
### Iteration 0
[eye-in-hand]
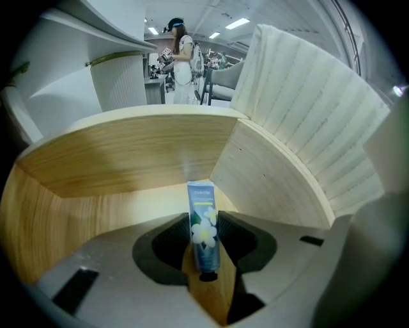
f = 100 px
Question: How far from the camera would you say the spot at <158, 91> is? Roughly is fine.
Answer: 101 centimetres

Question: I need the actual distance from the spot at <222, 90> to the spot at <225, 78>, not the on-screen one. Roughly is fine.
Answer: 13 centimetres

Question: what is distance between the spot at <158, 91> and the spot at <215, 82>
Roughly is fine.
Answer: 80 centimetres


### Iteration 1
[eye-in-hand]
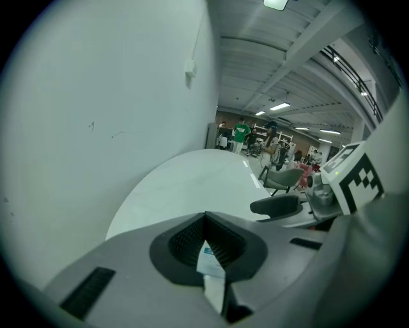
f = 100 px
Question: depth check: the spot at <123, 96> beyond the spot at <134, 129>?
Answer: nope

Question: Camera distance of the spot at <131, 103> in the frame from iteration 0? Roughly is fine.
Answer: 40 centimetres

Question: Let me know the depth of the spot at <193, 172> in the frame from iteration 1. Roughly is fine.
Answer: 47 centimetres

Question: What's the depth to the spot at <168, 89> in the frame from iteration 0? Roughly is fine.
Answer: 272 centimetres

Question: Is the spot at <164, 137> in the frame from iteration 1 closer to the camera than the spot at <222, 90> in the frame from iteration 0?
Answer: yep

